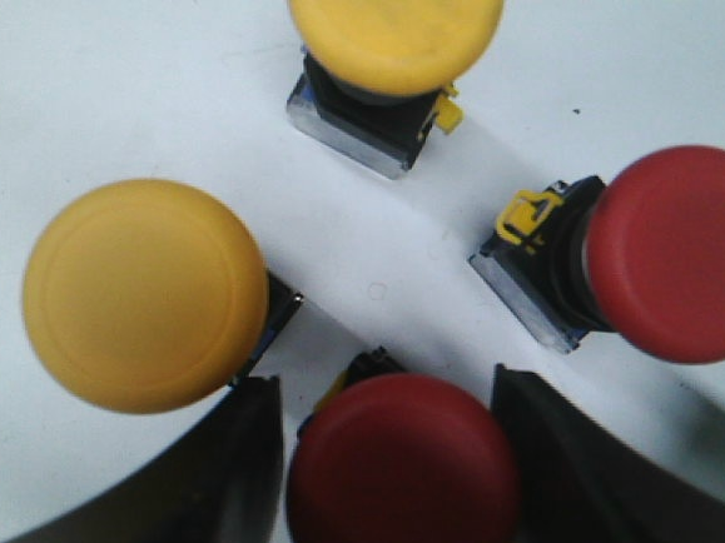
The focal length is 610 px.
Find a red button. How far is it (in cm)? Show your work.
Pixel: (403, 482)
Edge pixels: (288, 474), (516, 474)
Size in pixels = 516 - 288 = 228 px
Actual size ≈ 3.7 cm
Distance from the camera = focal length · actual size / size in pixels = 610 · 3.7 / 228 = 9.9 cm
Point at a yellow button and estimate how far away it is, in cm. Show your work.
Pixel: (143, 294)
Edge pixels: (23, 297), (268, 297)
Size in pixels = 268 - 23 = 245 px
Actual size ≈ 3.8 cm
Distance from the camera = focal length · actual size / size in pixels = 610 · 3.8 / 245 = 9.5 cm
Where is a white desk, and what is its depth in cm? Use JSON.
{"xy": [133, 100], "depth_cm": 17.6}
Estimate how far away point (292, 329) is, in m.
0.176
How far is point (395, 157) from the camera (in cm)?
15.6
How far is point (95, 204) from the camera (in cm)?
10.0
